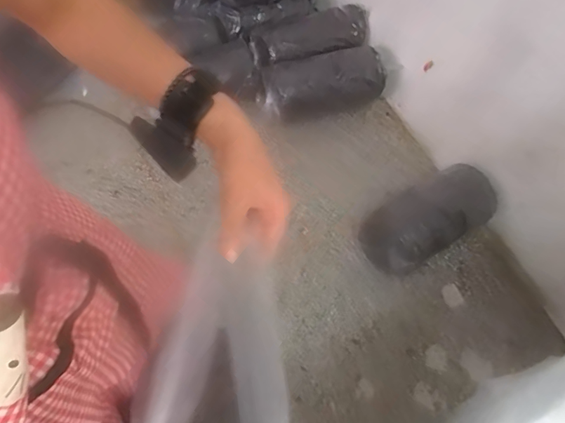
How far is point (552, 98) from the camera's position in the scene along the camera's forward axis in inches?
43.42

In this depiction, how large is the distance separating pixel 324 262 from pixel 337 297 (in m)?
0.12

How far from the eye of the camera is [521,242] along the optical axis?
4.480 ft

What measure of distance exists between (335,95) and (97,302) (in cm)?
132.9

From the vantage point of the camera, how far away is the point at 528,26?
110.0 cm

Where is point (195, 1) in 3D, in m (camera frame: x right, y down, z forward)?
(-0.347, -0.832, 1.641)

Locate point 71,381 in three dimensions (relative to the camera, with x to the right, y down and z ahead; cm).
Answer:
(-17.9, 14.3, 35.6)

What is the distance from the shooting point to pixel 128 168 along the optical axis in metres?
1.44

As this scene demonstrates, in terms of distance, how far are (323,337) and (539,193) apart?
722 mm

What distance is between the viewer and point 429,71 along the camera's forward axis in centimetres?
146.7

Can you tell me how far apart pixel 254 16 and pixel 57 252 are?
4.837ft

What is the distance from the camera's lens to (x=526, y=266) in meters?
1.39

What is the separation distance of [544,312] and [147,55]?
137.4 centimetres

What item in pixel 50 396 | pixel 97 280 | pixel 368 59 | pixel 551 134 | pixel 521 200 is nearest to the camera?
pixel 50 396

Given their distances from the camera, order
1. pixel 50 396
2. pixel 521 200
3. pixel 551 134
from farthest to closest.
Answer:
pixel 521 200, pixel 551 134, pixel 50 396

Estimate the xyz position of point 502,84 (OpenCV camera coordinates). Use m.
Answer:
(0.600, -0.351, 1.215)

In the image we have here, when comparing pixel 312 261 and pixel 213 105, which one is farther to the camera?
pixel 312 261

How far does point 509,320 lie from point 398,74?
0.91 meters

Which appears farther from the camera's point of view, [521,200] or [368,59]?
[368,59]

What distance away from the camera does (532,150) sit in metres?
1.20

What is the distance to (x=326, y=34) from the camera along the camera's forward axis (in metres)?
1.65

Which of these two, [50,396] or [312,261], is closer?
[50,396]

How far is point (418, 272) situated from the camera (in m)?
1.41
